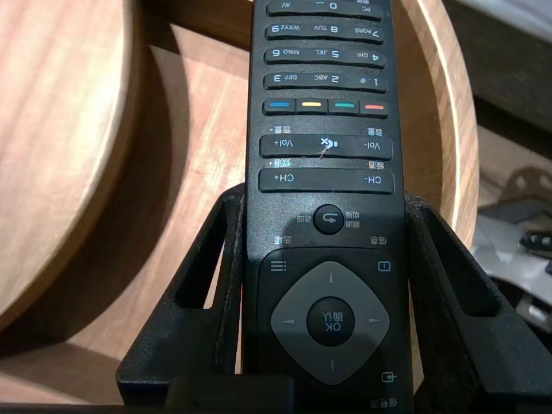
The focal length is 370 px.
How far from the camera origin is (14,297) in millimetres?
183

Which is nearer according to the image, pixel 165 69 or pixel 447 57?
pixel 447 57

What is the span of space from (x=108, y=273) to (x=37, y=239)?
0.112 meters

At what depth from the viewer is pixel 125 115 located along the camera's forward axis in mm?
191

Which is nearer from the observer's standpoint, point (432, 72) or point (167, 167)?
point (432, 72)

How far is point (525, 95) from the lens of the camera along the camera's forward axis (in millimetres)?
562

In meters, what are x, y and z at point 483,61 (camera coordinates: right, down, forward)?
(0.304, -0.214, 0.530)

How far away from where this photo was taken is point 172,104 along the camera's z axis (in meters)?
0.293

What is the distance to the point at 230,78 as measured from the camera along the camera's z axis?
0.953 ft

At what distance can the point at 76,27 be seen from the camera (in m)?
0.191

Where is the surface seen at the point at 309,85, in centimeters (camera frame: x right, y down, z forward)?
(0.9, -3.3, 10.0)

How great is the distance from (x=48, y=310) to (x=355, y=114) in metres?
0.288

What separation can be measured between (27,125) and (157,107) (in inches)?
4.44

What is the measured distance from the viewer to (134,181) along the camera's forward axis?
288 millimetres

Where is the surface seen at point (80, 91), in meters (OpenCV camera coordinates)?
(-0.097, -0.057, 0.189)

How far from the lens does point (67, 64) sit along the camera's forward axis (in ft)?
0.626

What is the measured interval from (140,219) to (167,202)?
24 mm

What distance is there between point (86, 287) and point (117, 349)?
2.09 inches

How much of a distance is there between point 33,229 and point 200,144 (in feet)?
0.451

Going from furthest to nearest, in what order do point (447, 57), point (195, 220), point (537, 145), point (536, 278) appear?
1. point (537, 145)
2. point (536, 278)
3. point (195, 220)
4. point (447, 57)

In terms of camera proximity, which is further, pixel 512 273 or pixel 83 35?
pixel 512 273

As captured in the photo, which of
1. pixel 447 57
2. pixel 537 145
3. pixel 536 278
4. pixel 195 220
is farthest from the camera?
pixel 537 145

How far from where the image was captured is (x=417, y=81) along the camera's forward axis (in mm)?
183
